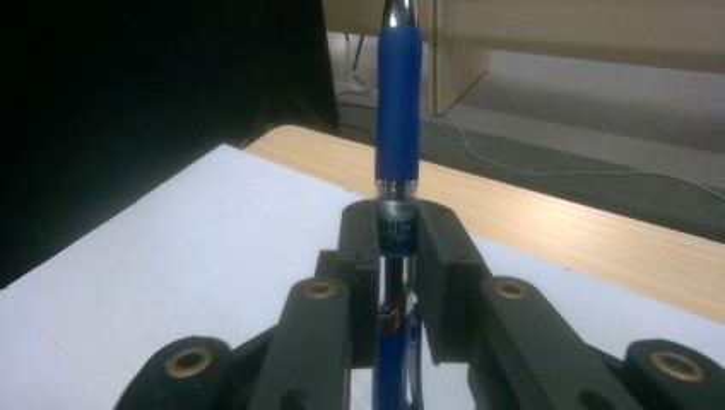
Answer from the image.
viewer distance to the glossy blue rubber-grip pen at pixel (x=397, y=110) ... 79 mm
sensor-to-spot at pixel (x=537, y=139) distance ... 1553 mm
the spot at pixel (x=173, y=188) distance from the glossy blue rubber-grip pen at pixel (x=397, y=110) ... 391 mm
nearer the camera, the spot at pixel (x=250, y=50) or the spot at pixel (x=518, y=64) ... The spot at pixel (x=250, y=50)
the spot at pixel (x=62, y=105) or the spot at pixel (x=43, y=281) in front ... The spot at pixel (x=43, y=281)
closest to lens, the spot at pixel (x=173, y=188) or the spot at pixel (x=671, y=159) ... The spot at pixel (x=173, y=188)
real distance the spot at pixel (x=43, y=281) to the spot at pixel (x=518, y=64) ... 2284 mm
